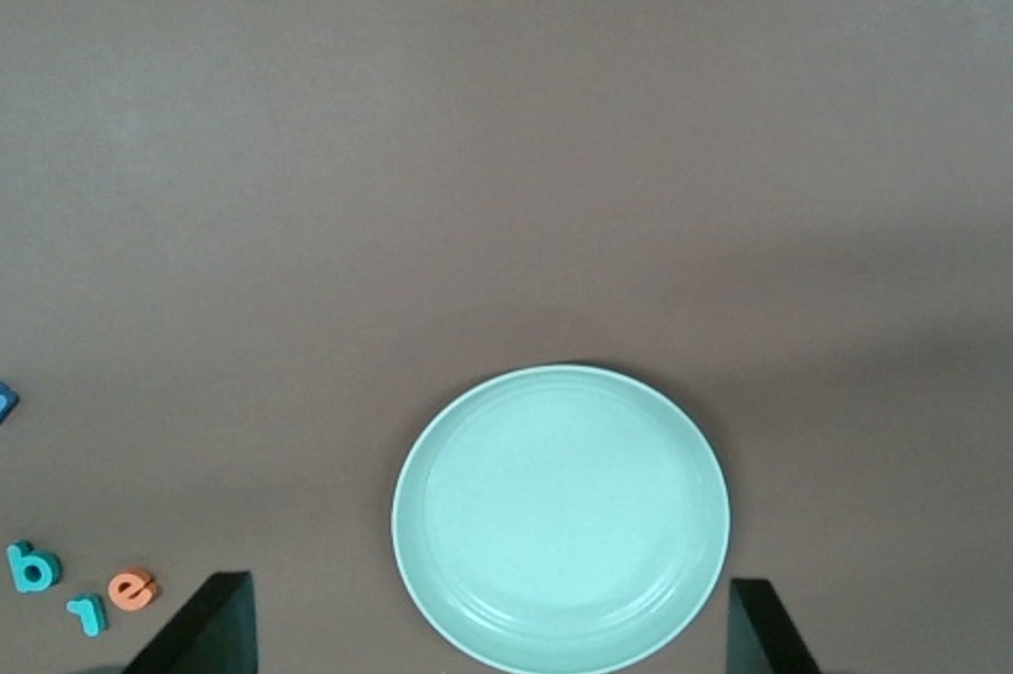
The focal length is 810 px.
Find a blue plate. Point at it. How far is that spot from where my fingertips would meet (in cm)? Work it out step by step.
Where the fingertips would meet: pixel (499, 595), depth ≈ 16.4 cm
Blue plate: pixel (558, 519), depth ≈ 49.3 cm
Forward = object depth − fingertip depth = 49.3 − 16.4 = 32.9 cm
Right of the fingertips ≈ 1.5 cm
Down from the fingertips ≈ 7.3 cm
Total distance = √(forward² + right² + down²) = √(32.9² + 1.5² + 7.3²) = 33.7 cm
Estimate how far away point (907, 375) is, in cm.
48.0
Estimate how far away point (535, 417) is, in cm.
48.1
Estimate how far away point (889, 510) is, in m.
0.496
